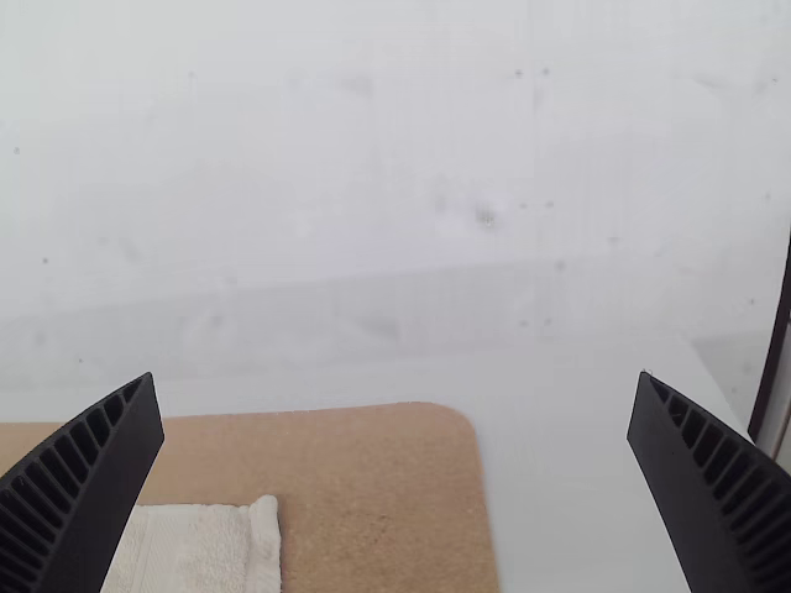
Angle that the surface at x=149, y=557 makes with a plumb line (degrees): 89°
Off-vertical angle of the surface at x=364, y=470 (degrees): 89°
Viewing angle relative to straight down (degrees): 61°
